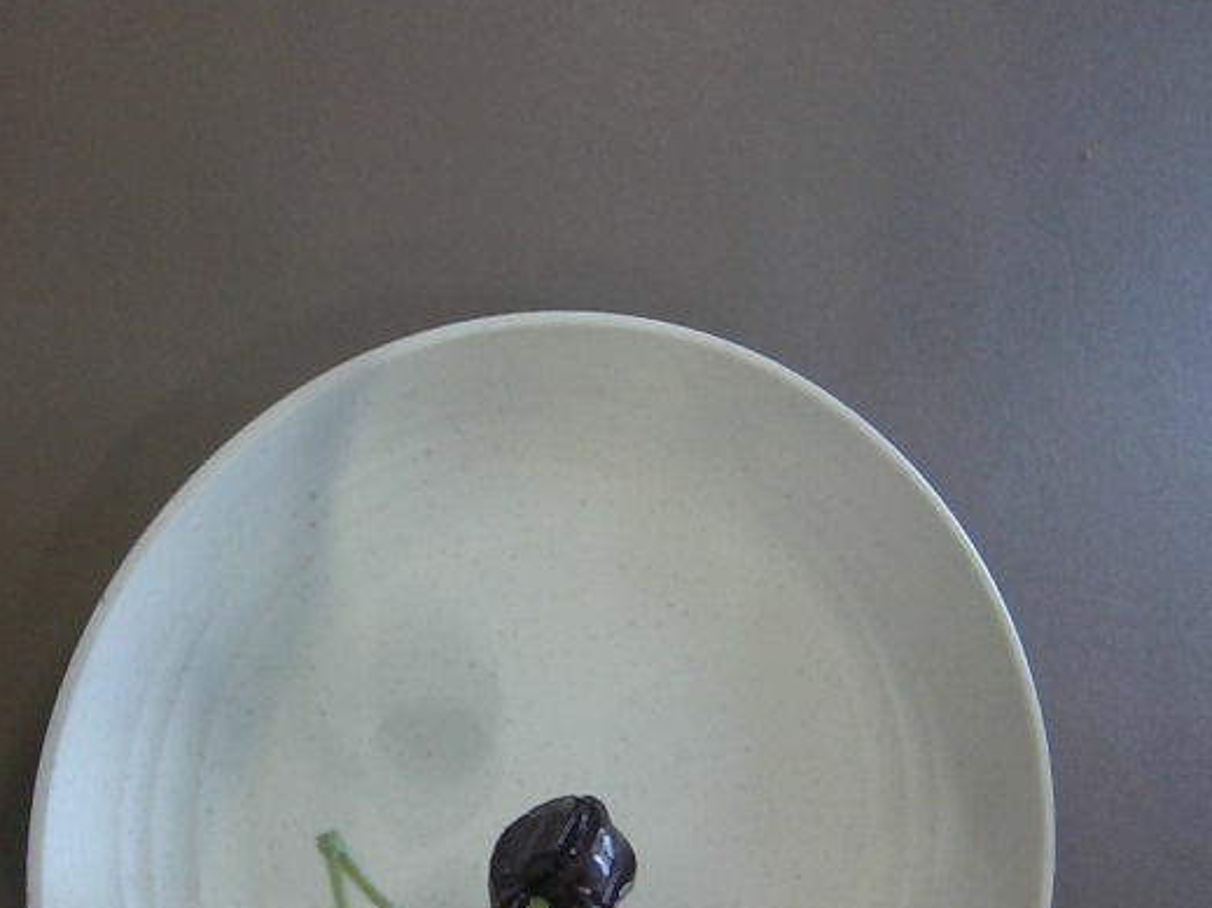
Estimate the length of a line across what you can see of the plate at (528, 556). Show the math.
True size: about 19.4 cm
Opposite edges: (59, 702), (1035, 702)
Size in pixels = 1035 - 59 = 976 px
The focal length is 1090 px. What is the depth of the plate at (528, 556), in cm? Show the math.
Depth = focal length * true size / size in pixels = 1090 * 19.4 / 976 = 21.7 cm
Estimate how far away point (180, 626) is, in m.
0.21
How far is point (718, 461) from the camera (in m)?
0.23
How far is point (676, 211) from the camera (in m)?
0.25
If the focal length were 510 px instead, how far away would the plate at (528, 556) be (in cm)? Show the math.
Depth = focal length * true size / size in pixels = 510 * 19.4 / 976 = 10.1 cm
